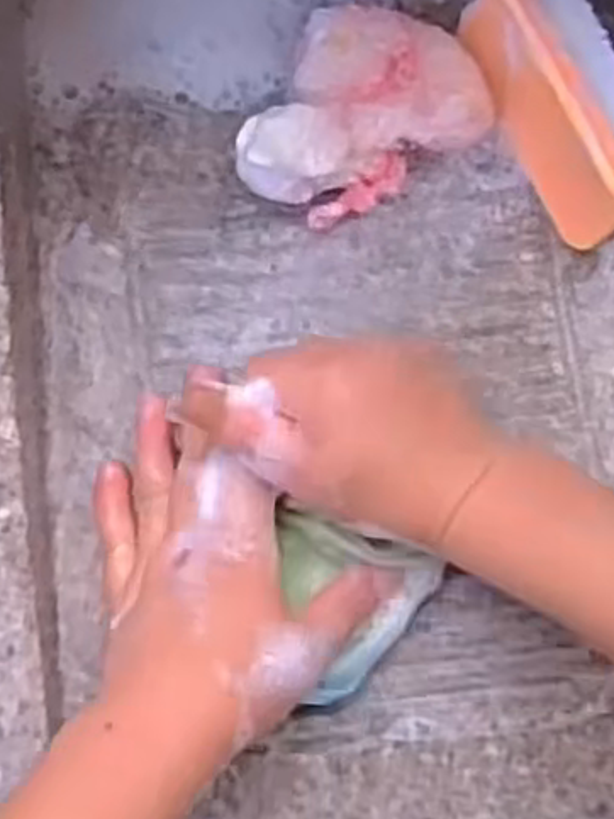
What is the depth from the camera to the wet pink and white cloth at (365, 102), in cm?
55.8
